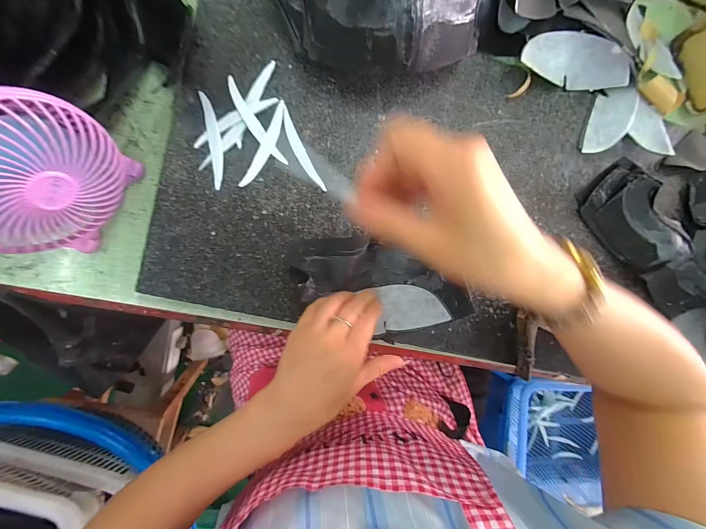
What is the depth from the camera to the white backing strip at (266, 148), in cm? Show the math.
Opposite edges: (282, 100), (241, 187)
Physical span across the line of sight ≈ 9.7 cm
Span in pixels = √((282 − 241)² + (187 − 100)²) = 96 px
Focal length ≈ 300 px
Distance = focal length × physical span / span in pixels = 300 × 9.7 / 96 = 30.3 cm
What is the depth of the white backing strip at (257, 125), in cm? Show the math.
Opposite edges: (227, 76), (284, 163)
Physical span across the line of sight ≈ 10.3 cm
Span in pixels = √((284 − 227)² + (163 − 76)²) = 104 px
Distance = focal length × physical span / span in pixels = 300 × 10.3 / 104 = 29.7 cm
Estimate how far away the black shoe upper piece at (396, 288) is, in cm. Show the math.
Opposite edges: (293, 243), (462, 318)
Physical span across the line of sight ≈ 19.0 cm
Span in pixels = √((462 − 293)² + (318 − 243)²) = 185 px
Distance = focal length × physical span / span in pixels = 300 × 19.0 / 185 = 30.8 cm
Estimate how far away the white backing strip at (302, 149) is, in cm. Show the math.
Opposite edges: (284, 108), (324, 191)
Physical span across the line of sight ≈ 9.6 cm
Span in pixels = √((324 − 284)² + (191 − 108)²) = 92 px
Distance = focal length × physical span / span in pixels = 300 × 9.6 / 92 = 31.3 cm
